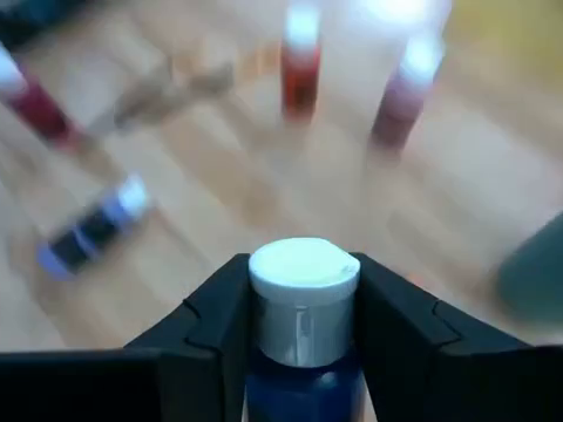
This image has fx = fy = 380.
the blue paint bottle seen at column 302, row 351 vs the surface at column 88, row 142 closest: blue paint bottle seen at column 302, row 351
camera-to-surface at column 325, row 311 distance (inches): 3.4
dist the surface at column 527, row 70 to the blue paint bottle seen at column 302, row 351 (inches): 16.4
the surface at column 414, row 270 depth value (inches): 12.3
